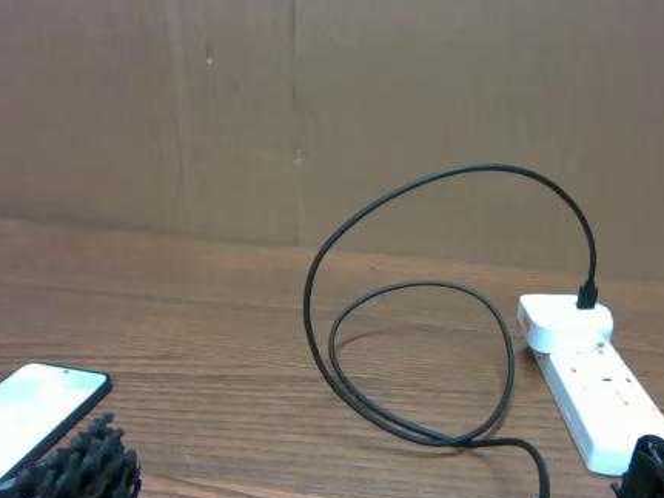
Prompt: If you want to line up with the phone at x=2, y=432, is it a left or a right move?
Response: left

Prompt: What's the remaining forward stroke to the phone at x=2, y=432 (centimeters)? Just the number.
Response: 17.8

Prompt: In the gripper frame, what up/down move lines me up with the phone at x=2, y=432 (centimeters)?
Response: down by 15.6

